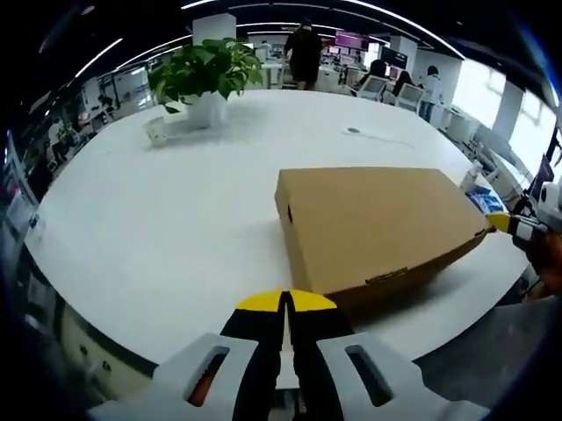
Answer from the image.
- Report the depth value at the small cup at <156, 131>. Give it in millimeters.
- Its depth is about 419 mm.
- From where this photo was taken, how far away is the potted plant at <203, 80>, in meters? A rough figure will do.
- It's about 0.37 m away.
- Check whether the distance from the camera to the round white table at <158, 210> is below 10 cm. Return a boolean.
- false
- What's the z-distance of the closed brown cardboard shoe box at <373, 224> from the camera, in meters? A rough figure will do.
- 0.16 m, roughly.
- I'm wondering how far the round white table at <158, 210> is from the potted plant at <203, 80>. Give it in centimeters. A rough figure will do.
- Best guess: 35 cm.
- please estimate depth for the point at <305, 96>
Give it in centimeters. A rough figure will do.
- Roughly 81 cm.
